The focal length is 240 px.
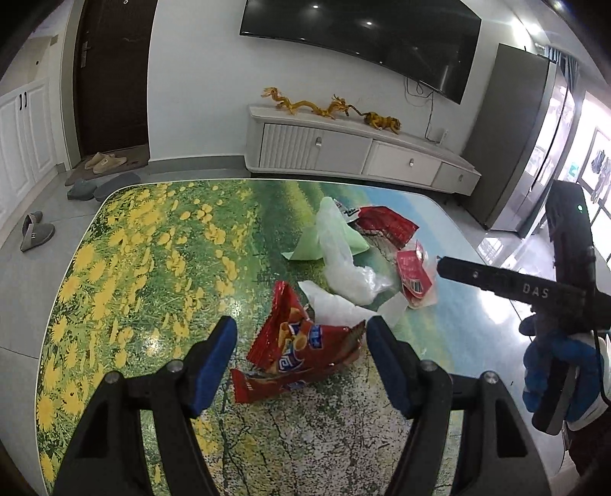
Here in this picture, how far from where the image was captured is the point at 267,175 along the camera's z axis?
1167mm

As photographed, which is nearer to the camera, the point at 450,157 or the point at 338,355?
the point at 338,355

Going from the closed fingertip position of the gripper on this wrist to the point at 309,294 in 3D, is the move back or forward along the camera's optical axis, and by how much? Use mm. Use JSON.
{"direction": "forward", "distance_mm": 43}

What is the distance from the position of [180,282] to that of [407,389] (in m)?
0.19

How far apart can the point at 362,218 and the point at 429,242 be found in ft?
0.38

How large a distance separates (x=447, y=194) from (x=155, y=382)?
2.12m

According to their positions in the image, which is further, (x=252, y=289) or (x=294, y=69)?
(x=294, y=69)

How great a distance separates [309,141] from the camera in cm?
104.3

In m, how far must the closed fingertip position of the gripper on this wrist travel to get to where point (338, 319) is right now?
0.05

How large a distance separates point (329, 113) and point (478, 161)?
1.44m

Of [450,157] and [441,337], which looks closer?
[441,337]

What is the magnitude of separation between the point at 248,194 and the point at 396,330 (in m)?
0.24

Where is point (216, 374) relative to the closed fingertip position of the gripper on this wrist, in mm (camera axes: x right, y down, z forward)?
(-35, 13, -48)

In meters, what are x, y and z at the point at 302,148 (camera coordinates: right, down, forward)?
(0.003, -0.533, 1.060)

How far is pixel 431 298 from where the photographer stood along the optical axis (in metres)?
0.20

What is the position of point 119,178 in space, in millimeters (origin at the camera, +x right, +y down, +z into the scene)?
(-1058, -460, 995)

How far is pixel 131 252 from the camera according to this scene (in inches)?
7.84

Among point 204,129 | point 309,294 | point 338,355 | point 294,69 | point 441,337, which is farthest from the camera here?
point 204,129

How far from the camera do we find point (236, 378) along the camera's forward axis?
133mm

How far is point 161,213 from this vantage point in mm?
248

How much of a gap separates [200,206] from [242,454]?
263 mm

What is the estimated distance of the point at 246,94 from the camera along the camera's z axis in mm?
1018

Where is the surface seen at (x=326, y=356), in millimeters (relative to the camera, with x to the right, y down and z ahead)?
(13, 51, 112)

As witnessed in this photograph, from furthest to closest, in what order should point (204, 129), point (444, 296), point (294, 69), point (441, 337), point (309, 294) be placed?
point (204, 129) > point (294, 69) > point (444, 296) > point (441, 337) > point (309, 294)

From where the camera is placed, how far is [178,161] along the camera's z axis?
1.19 metres

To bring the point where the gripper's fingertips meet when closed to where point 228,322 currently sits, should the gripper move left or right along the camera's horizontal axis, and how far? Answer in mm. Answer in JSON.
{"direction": "left", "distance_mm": 35}

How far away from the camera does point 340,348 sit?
0.11 metres
